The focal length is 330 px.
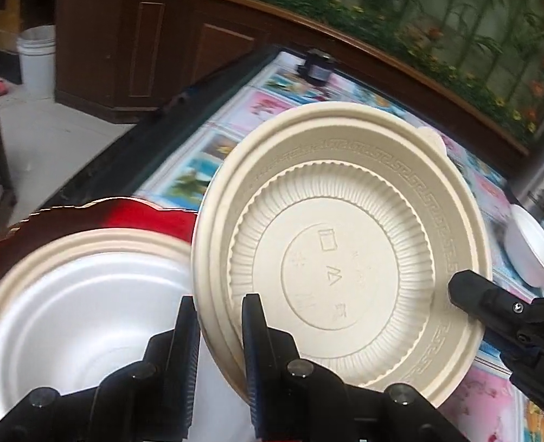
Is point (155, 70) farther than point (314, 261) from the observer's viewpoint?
Yes

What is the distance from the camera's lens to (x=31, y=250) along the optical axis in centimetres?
14.7

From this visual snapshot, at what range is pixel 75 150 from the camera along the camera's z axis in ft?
4.02

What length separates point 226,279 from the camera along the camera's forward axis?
12.2 cm

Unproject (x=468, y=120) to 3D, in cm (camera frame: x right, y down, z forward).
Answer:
(83.9, -40.8, 118.1)

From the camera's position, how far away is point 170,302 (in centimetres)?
15.3

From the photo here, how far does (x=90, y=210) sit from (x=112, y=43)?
134.0 cm

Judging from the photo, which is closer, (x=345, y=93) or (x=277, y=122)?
(x=277, y=122)

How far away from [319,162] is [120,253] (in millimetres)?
109

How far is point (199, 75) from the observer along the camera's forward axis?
1349 mm

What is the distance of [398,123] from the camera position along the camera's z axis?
0.494 feet

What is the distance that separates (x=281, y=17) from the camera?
3.644ft

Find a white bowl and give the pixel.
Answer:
(533, 247)

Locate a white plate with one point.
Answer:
[83, 328]

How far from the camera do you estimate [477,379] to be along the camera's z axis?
9.66 inches

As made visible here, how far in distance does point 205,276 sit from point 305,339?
6.5 cm

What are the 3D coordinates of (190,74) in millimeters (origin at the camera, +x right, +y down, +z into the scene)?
(-347, -657, 1355)

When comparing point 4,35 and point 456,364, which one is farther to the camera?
point 4,35

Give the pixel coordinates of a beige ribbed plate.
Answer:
[338, 274]

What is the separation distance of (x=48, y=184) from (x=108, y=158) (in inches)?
41.50
